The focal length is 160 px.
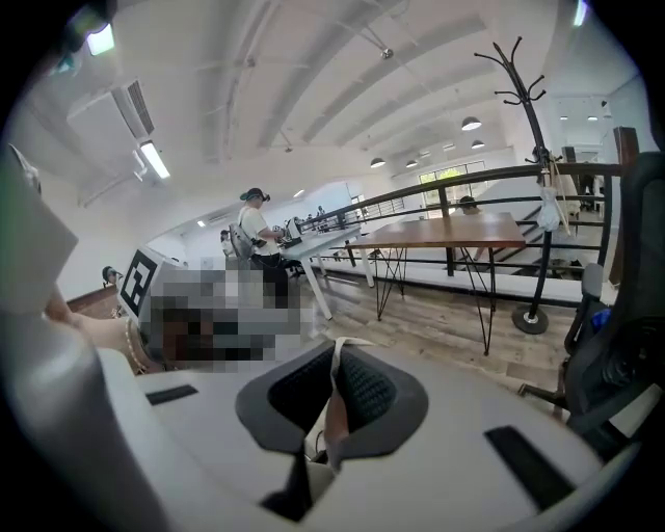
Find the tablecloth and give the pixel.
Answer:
(334,402)

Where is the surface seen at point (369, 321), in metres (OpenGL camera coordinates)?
(0.309, -0.523, -1.390)

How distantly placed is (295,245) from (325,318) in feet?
3.11

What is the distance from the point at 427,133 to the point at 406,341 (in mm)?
6597

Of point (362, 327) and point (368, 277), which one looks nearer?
point (362, 327)

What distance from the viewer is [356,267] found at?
2.44 metres

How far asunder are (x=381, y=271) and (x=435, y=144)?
20.468 feet

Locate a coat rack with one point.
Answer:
[535, 126]

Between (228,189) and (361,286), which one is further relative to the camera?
(228,189)

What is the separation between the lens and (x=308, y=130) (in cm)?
360.3

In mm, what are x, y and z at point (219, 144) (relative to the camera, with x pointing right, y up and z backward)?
(-2540, 2630, -2481)

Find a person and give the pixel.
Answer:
(253, 224)

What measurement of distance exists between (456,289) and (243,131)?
4868 millimetres

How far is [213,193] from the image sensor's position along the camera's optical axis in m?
3.33

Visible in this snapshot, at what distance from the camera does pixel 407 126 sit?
3848 mm

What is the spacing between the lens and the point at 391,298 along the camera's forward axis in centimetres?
158.3

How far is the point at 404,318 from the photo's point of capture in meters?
1.26

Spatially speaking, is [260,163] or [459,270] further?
[260,163]

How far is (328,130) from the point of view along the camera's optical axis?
3817 millimetres

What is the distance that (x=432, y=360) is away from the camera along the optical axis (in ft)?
2.68
